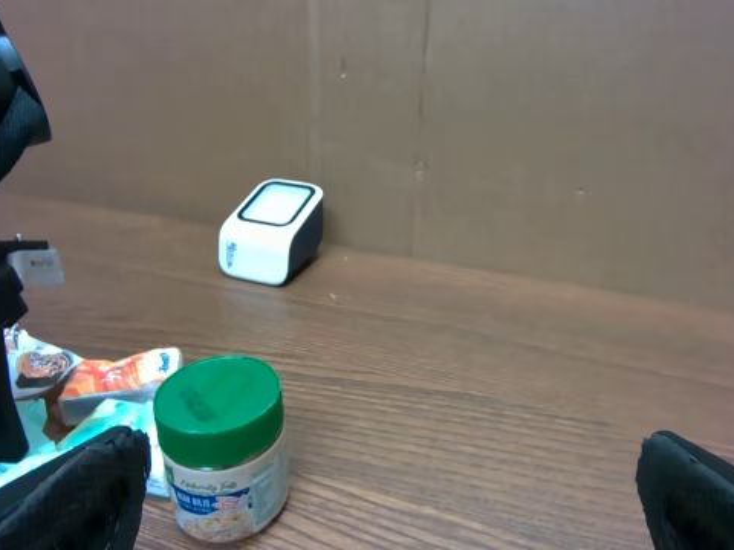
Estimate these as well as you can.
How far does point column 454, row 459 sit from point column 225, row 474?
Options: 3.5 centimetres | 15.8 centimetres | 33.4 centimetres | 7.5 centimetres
15.8 centimetres
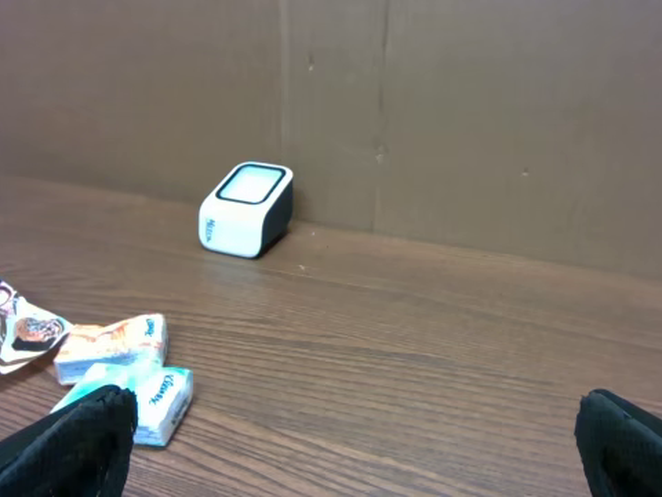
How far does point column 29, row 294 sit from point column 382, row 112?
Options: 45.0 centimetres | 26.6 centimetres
45.0 centimetres
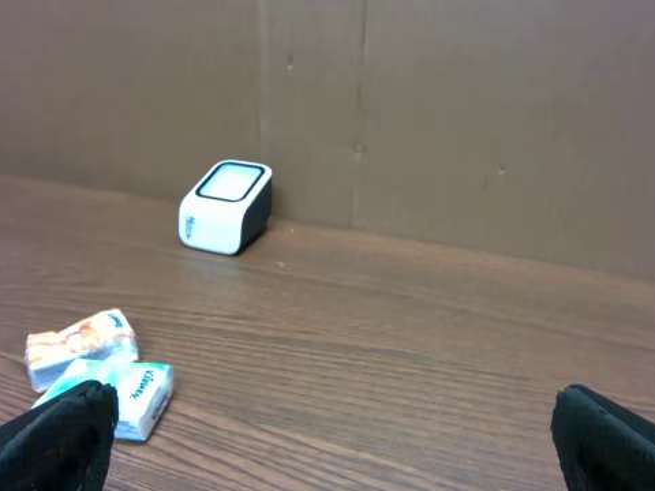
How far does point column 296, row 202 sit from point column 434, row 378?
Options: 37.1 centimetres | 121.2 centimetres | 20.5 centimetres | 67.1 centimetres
37.1 centimetres
